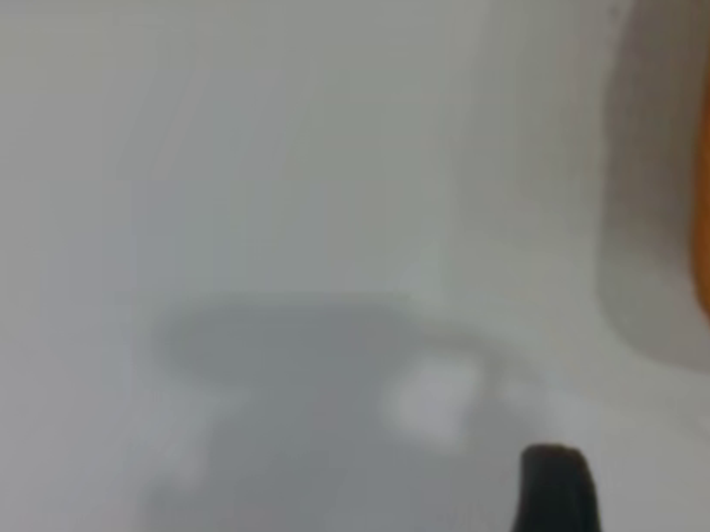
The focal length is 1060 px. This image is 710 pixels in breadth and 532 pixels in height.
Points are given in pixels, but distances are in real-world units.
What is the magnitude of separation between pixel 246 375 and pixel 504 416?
101mm

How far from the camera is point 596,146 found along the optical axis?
0.42m

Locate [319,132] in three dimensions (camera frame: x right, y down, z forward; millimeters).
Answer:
(-14, -52, 418)

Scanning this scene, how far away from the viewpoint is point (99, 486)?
40.4cm

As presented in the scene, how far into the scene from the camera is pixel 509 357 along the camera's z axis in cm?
41.0

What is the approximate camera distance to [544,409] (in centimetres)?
40.8

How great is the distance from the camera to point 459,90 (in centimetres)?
42.0

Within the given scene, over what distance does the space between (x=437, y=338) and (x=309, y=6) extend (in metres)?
0.14

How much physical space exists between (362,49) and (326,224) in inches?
2.81

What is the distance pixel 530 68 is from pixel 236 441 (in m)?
0.19

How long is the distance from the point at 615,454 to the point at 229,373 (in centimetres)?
15.3

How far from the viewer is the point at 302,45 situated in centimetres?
42.1

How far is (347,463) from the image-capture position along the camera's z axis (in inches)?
15.98

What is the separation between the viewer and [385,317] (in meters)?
0.41

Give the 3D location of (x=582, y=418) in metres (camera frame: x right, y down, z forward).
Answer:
(0.089, 0.060, 0.408)

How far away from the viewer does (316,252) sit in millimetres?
413

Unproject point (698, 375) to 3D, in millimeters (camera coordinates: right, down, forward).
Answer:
(136, 43, 410)

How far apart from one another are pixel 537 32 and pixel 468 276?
4.05 inches
